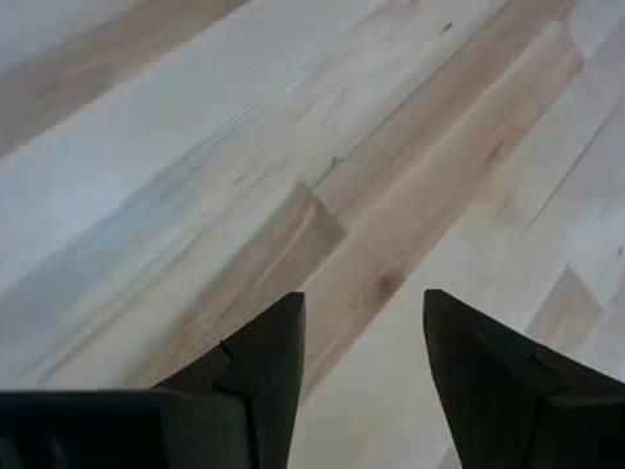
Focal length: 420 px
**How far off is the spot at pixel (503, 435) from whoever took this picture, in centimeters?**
I'd say 6.6 cm.

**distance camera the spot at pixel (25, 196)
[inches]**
Roughly 7.2 in from the viewpoint.

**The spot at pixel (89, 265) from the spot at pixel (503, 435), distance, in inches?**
Approximately 7.0 in.

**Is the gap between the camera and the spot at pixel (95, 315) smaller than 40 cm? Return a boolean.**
True

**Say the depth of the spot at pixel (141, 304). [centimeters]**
The spot at pixel (141, 304) sits about 19.4 cm away.

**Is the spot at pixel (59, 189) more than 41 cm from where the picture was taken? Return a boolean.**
False

